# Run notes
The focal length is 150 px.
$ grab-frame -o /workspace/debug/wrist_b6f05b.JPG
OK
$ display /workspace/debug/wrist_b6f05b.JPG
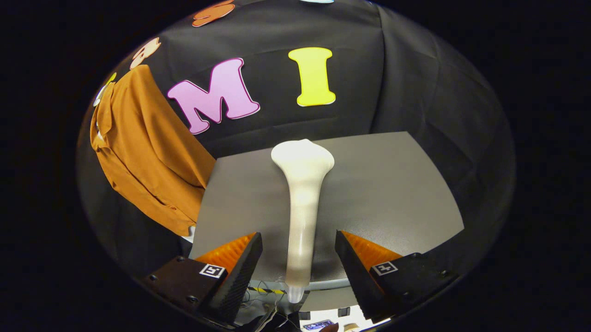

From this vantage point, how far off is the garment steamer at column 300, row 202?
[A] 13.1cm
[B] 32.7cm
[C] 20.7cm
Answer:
[C] 20.7cm
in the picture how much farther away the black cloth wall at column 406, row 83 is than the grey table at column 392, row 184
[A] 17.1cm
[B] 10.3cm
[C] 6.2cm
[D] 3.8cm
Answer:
[A] 17.1cm
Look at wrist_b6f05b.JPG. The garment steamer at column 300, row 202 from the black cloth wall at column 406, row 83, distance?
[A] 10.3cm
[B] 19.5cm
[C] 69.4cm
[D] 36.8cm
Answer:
[C] 69.4cm
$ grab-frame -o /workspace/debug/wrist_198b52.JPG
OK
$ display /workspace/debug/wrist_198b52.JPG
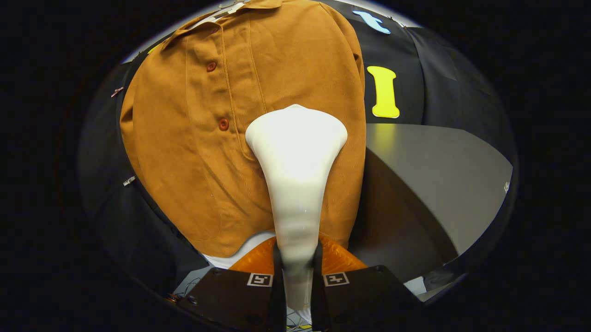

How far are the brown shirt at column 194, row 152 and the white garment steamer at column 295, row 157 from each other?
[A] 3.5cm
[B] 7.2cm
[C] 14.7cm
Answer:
[C] 14.7cm
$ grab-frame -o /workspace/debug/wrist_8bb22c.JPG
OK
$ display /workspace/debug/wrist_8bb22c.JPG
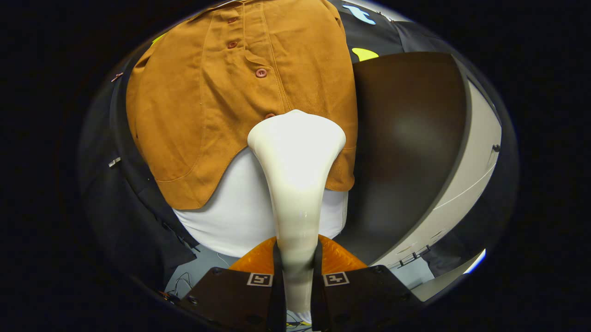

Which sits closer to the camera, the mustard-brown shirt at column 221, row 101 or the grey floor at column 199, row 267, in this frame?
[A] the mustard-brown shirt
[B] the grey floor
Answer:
[A] the mustard-brown shirt
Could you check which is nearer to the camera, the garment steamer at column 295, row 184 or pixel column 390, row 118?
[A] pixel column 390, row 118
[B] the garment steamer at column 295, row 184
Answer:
[B] the garment steamer at column 295, row 184
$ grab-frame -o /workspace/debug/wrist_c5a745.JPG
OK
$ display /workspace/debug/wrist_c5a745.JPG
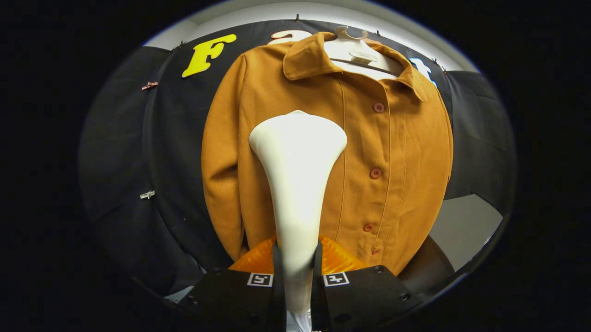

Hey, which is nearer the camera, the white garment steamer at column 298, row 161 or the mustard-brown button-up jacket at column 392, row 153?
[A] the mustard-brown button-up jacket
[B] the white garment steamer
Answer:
[B] the white garment steamer
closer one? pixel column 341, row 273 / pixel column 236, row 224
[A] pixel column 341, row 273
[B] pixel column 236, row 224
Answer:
[A] pixel column 341, row 273
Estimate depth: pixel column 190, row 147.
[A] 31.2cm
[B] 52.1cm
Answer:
[B] 52.1cm
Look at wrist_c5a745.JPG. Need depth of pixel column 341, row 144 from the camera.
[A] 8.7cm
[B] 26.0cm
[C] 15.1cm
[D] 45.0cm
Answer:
[C] 15.1cm
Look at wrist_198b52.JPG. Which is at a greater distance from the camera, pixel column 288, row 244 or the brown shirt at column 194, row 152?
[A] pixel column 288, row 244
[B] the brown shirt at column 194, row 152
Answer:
[B] the brown shirt at column 194, row 152
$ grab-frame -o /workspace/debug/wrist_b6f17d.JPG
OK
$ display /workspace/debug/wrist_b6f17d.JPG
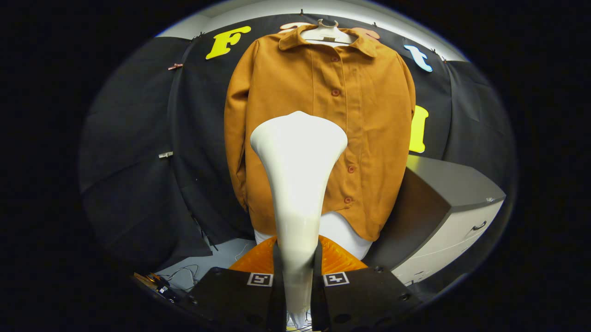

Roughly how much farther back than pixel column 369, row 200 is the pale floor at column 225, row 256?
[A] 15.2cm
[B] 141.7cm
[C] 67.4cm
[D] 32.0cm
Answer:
[C] 67.4cm
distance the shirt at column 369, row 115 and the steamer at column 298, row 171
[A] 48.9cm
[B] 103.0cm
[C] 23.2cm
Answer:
[C] 23.2cm
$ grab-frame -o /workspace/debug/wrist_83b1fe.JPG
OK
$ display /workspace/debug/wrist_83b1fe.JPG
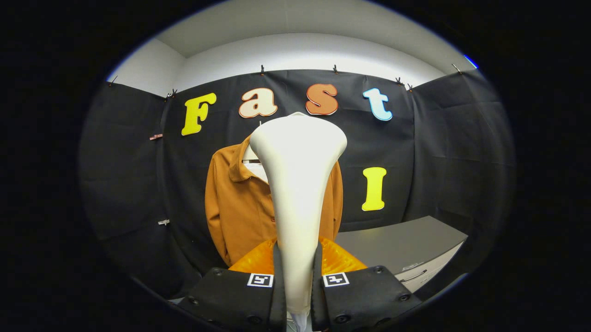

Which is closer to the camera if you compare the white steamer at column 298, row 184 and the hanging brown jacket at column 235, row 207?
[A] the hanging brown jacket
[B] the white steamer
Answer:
[B] the white steamer
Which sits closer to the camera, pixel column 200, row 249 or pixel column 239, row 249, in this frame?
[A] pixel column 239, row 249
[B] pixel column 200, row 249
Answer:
[A] pixel column 239, row 249
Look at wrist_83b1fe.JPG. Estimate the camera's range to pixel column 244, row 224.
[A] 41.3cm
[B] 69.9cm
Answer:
[A] 41.3cm
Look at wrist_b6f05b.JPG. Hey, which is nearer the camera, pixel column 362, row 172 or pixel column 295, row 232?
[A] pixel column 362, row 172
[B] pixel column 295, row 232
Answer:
[B] pixel column 295, row 232
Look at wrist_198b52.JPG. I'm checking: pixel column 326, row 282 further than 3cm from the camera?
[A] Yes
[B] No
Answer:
[A] Yes
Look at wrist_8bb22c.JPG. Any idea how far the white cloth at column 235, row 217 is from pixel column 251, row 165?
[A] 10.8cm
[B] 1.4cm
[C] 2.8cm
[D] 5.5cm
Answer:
[A] 10.8cm
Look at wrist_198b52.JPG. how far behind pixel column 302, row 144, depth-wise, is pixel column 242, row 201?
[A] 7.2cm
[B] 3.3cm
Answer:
[A] 7.2cm
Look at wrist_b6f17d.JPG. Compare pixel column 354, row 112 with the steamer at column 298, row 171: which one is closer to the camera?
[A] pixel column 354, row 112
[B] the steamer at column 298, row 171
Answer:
[B] the steamer at column 298, row 171
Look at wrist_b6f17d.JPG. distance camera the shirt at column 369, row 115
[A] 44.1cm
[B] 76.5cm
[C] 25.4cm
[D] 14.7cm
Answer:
[C] 25.4cm
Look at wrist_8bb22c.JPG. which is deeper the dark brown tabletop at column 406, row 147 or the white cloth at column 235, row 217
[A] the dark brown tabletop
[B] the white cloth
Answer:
[B] the white cloth
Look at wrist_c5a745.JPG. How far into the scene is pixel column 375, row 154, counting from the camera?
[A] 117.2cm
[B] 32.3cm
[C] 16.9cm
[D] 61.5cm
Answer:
[C] 16.9cm
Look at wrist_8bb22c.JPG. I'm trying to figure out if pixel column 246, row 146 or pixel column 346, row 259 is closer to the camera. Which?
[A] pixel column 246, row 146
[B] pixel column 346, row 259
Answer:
[B] pixel column 346, row 259
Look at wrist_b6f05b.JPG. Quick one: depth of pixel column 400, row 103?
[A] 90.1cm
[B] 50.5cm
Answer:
[B] 50.5cm
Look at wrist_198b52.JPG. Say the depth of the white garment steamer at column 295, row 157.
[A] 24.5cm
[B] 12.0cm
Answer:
[B] 12.0cm
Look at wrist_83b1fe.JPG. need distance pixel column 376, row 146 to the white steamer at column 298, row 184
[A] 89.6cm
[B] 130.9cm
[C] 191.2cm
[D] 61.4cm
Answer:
[A] 89.6cm
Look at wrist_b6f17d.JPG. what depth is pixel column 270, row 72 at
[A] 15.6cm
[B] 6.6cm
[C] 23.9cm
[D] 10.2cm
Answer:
[C] 23.9cm
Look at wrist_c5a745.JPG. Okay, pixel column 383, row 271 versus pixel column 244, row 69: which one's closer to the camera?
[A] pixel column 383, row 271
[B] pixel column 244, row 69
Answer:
[A] pixel column 383, row 271
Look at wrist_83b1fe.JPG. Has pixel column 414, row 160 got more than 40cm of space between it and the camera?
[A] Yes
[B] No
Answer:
[A] Yes
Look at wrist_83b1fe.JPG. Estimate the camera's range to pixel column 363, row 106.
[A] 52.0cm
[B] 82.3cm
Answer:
[B] 82.3cm
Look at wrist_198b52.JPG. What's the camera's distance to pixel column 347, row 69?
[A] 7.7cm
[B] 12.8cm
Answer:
[B] 12.8cm
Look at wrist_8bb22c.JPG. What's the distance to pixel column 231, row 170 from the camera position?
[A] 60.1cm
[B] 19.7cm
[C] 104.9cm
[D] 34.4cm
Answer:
[B] 19.7cm
